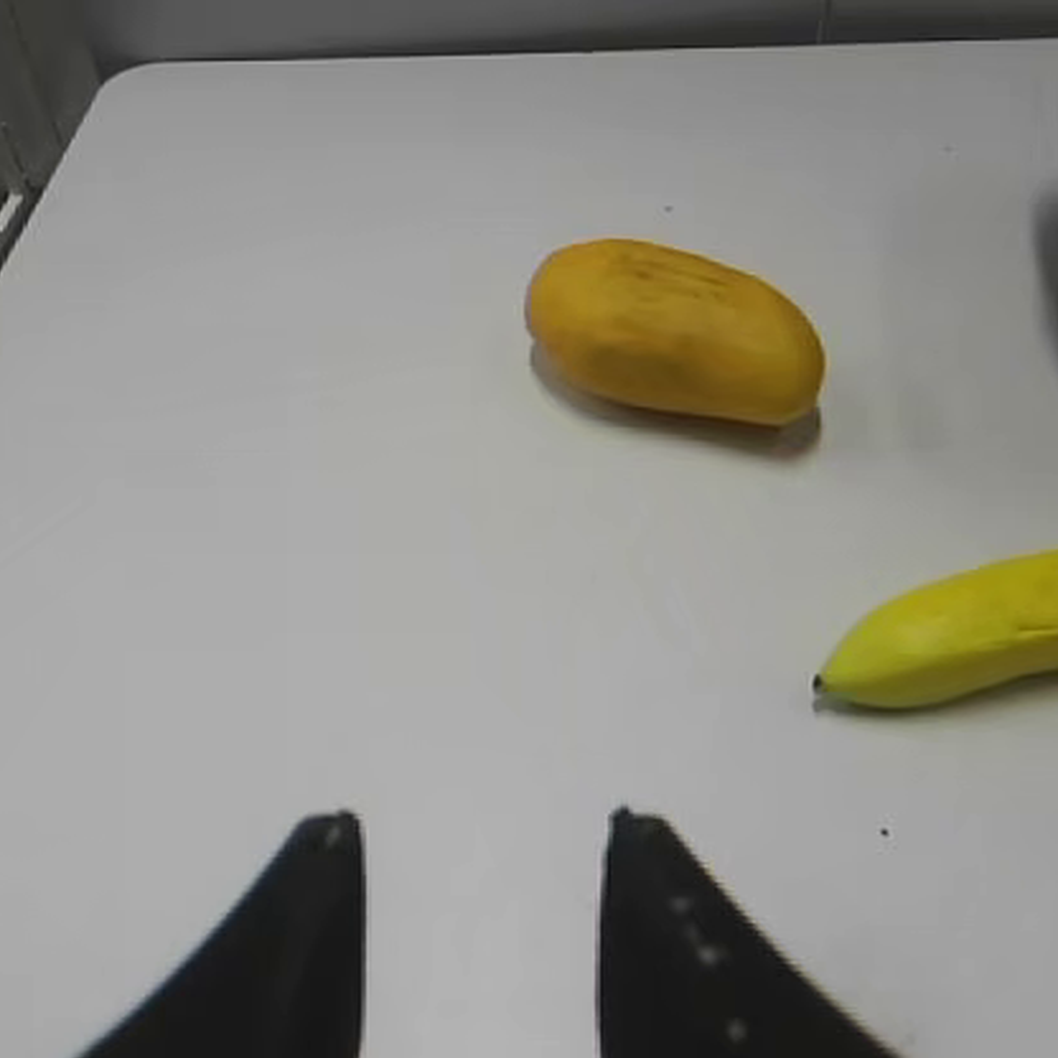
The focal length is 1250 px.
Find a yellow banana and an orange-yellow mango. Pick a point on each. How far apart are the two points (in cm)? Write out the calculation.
Yellow banana: at (1049, 621), depth ≈ 35.1 cm
Orange-yellow mango: at (677, 331), depth ≈ 41.4 cm
Difference across the image ≈ 13.0 cm
Depth difference = 41.4 − 35.1 = 6.3 cm
Distance = √(difference across the image² + depth difference²) = √(13.0² + 6.3²) = 14.4 cm
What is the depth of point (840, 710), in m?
0.372
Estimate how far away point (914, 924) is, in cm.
33.2
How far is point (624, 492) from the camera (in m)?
0.430
